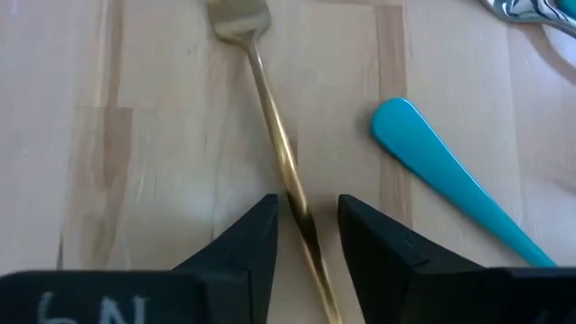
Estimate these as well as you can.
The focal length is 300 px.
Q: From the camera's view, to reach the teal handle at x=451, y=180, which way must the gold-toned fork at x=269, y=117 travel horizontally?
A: Right
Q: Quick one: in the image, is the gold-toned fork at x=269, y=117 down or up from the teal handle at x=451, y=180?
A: Up
